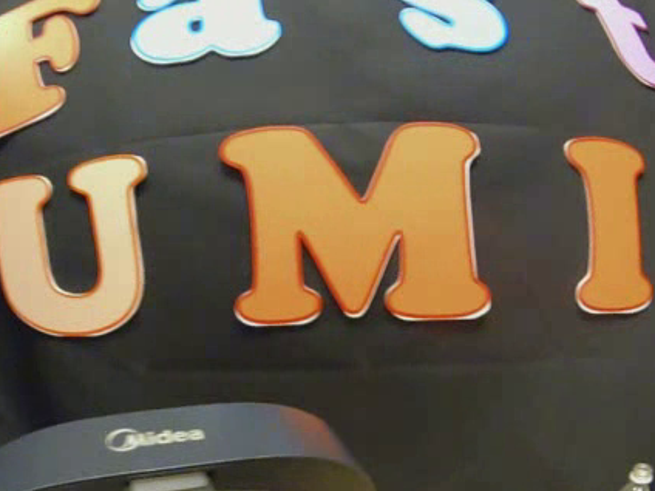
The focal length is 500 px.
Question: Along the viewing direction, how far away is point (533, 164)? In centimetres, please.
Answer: 69.0 cm

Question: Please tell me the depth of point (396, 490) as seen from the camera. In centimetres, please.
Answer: 64.6 cm

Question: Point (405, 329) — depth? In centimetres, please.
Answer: 66.0 cm

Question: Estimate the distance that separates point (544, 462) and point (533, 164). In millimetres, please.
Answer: 501 mm

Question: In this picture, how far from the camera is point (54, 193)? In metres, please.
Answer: 0.718 m

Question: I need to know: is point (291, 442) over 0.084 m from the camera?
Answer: Yes

